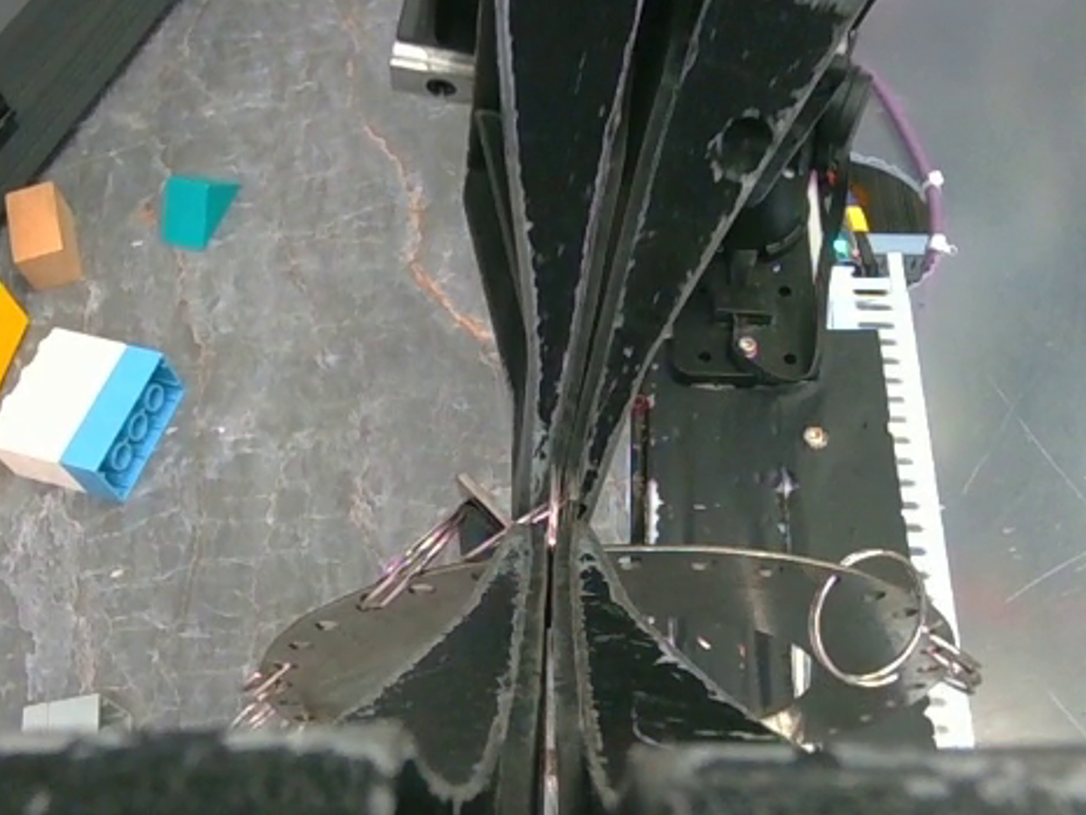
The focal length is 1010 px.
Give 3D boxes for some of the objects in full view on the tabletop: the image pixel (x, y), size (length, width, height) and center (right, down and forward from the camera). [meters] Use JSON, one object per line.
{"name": "blue toy block", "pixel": [134, 407], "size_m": [0.067, 0.019, 0.033], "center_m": [-0.188, 0.009, 0.463]}
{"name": "orange wooden block", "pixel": [40, 230], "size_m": [0.050, 0.029, 0.026], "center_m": [-0.257, -0.087, 0.529]}

